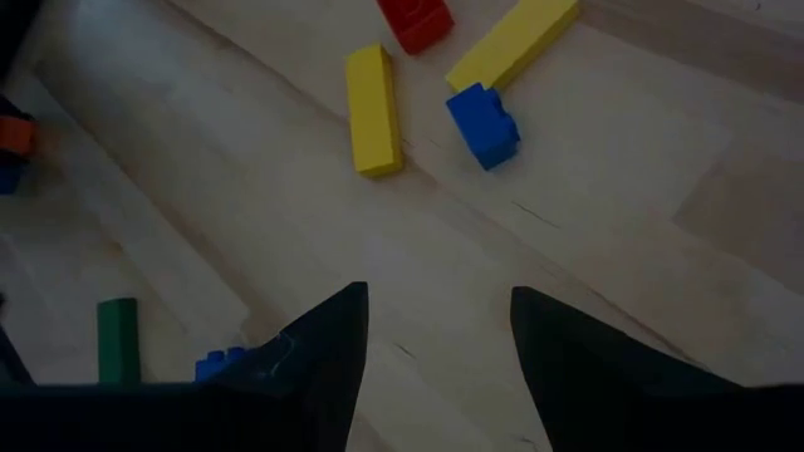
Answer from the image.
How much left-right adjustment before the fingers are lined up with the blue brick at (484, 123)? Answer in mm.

My estimate is 25 mm right.

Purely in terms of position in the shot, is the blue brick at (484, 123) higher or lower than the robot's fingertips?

The blue brick at (484, 123) is higher in the shot.

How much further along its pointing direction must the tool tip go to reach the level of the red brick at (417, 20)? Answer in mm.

About 152 mm.

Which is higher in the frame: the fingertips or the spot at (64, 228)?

In the frame, the spot at (64, 228) appears higher than the fingertips.

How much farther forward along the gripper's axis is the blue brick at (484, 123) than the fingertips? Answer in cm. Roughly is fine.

Roughly 10 cm.

